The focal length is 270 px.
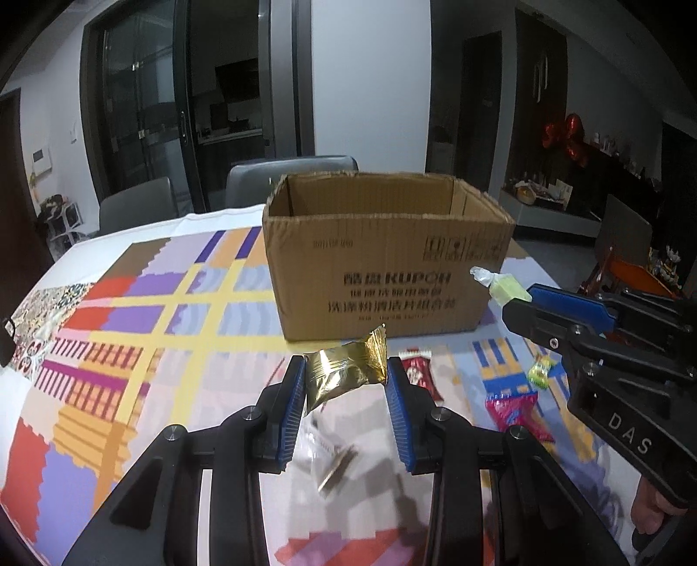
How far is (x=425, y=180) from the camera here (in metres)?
0.314

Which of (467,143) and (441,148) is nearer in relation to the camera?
(467,143)

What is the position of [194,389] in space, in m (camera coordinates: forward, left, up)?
(0.242, 0.161, -0.100)

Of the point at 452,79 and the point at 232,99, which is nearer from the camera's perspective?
the point at 452,79

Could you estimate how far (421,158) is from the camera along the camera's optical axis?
1247 millimetres

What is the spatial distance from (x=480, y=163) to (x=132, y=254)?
3.081 m

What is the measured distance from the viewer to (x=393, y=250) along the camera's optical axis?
219mm

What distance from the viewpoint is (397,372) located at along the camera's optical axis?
108 mm

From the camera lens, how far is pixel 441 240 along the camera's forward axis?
0.699ft

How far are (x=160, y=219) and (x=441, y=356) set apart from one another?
0.882 metres

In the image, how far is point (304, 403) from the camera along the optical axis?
0.112 metres

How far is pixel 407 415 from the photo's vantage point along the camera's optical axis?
0.083 meters

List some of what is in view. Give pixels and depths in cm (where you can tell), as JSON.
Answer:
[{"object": "green candy", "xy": [539, 375], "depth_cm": 23.7}, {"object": "clear bag", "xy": [331, 462]}, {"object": "gold foil snack packet", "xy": [344, 370], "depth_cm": 11.6}, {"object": "red packet", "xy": [421, 370], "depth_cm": 24.4}, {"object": "pink packet", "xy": [516, 412], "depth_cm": 18.6}, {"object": "open cardboard box", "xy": [388, 279], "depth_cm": 24.0}]

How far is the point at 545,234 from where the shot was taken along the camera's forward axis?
2009 millimetres

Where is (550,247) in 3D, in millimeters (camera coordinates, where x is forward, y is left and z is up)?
(1971, -1950, 459)

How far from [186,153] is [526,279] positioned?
1.671 metres
